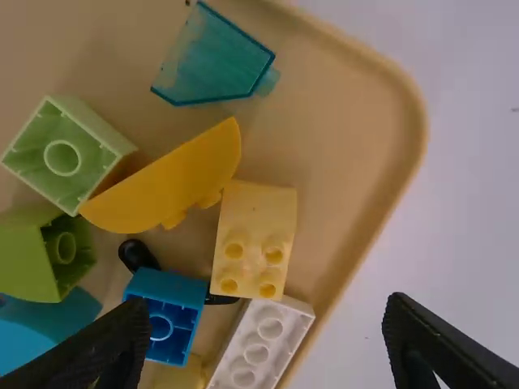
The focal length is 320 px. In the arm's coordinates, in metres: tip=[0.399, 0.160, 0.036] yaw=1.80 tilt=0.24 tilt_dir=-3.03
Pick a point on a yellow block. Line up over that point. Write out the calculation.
Yellow block: at (255, 238)
Where the gripper would land: (265, 257)
Error right in the image ≈ -0.003 m
Error up in the image ≈ 0.008 m
Image right, in the arm's axes = (cos(yaw), sin(yaw)) = (cos(1.80), sin(1.80)) = (-0.227, 0.974)
Image up, in the arm's axes = (-sin(yaw), cos(yaw)) = (-0.974, -0.227)
Move = error right * image right + error up * image up = -0.003 * (-0.227, 0.974) + 0.008 * (-0.974, -0.227) = (-0.007, -0.005) m
New position = tip + move = (0.399, 0.160) + (-0.007, -0.005) = (0.392, 0.155) m
Distance to move = sqrt((-0.007)^2 + (-0.005)^2) = 0.009 m
Already lined up (within 0.02 m)? 0.009 < 0.02, so yes
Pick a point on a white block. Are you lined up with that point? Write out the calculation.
White block: at (261, 344)
Where the gripper would land: (265, 257)
Error right in the image ≈ -0.002 m
Error up in the image ≈ -0.051 m
Image right, in the arm's axes = (cos(yaw), sin(yaw)) = (cos(1.80), sin(1.80)) = (-0.227, 0.974)
Image up, in the arm's axes = (-sin(yaw), cos(yaw)) = (-0.974, -0.227)
Move = error right * image right + error up * image up = -0.002 * (-0.227, 0.974) + (-0.051) * (-0.974, -0.227) = (0.050, 0.010) m
New position = tip + move = (0.399, 0.160) + (0.050, 0.010) = (0.449, 0.170) m
Distance to move = sqrt(0.050^2 + 0.010^2) = 0.051 m
Lined up (within 0.02 m)? 0.051 >= 0.02, so no
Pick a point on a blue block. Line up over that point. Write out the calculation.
Blue block: at (166, 314)
Where the gripper would land: (265, 257)
Error right in the image ≈ -0.041 m
Error up in the image ≈ -0.021 m
Image right, in the arm's axes = (cos(yaw), sin(yaw)) = (cos(1.80), sin(1.80)) = (-0.227, 0.974)
Image up, in the arm's axes = (-sin(yaw), cos(yaw)) = (-0.974, -0.227)
Move = error right * image right + error up * image up = -0.041 * (-0.227, 0.974) + (-0.021) * (-0.974, -0.227) = (0.030, -0.035) m
New position = tip + move = (0.399, 0.160) + (0.030, -0.035) = (0.429, 0.125) m
Distance to move = sqrt(0.030^2 + (-0.035)^2) = 0.046 m
Already lined up (within 0.02 m)? 0.046 >= 0.02, so no
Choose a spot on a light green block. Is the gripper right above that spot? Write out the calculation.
Light green block: at (66, 155)
Where the gripper would land: (265, 257)
Error right in the image ≈ -0.075 m
Error up in the image ≈ 0.045 m
Image right, in the arm's axes = (cos(yaw), sin(yaw)) = (cos(1.80), sin(1.80)) = (-0.227, 0.974)
Image up, in the arm's axes = (-sin(yaw), cos(yaw)) = (-0.974, -0.227)
Move = error right * image right + error up * image up = -0.075 * (-0.227, 0.974) + 0.045 * (-0.974, -0.227) = (-0.027, -0.083) m
New position = tip + move = (0.399, 0.160) + (-0.027, -0.083) = (0.372, 0.077) m
Distance to move = sqrt((-0.027)^2 + (-0.083)^2) = 0.087 m
Lined up (within 0.02 m)? 0.087 >= 0.02, so no
